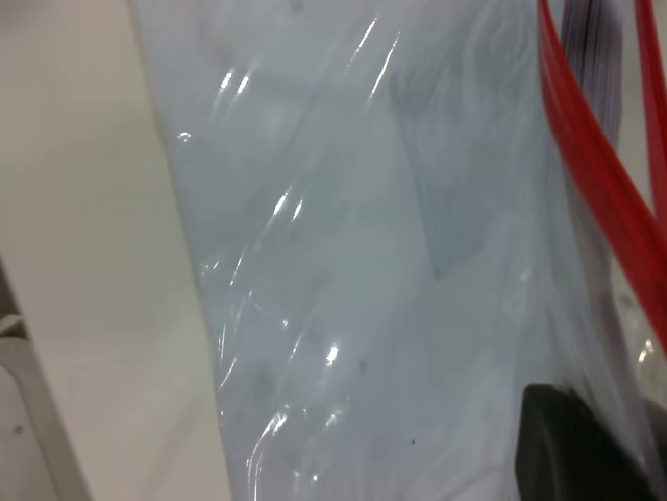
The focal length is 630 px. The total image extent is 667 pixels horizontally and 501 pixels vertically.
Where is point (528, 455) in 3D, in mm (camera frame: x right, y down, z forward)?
(37, 37, 118)

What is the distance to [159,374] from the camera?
0.297 metres

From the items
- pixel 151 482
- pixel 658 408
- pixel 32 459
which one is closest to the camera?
pixel 658 408

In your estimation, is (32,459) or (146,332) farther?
(32,459)

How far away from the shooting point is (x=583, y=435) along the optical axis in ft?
0.339

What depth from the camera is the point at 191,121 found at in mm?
314

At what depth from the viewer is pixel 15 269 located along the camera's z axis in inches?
12.92

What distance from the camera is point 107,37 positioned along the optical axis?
1.103ft

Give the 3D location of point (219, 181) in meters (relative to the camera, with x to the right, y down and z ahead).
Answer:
(-0.052, -0.036, 0.306)

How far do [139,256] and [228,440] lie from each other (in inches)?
3.89

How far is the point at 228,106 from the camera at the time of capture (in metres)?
0.310

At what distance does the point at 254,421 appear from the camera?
0.282 meters

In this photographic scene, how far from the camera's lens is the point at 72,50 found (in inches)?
13.44

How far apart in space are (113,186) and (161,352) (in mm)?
88

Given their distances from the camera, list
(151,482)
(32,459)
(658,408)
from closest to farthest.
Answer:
(658,408) < (151,482) < (32,459)

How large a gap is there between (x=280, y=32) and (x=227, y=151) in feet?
0.210

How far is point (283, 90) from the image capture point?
30.5cm

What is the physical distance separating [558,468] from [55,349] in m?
0.276

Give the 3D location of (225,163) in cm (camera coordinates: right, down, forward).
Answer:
(-4.9, -4.5, 30.6)

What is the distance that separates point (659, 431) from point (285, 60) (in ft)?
0.811

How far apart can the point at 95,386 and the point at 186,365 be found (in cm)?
4.8

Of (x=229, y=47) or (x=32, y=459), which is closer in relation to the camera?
(x=229, y=47)
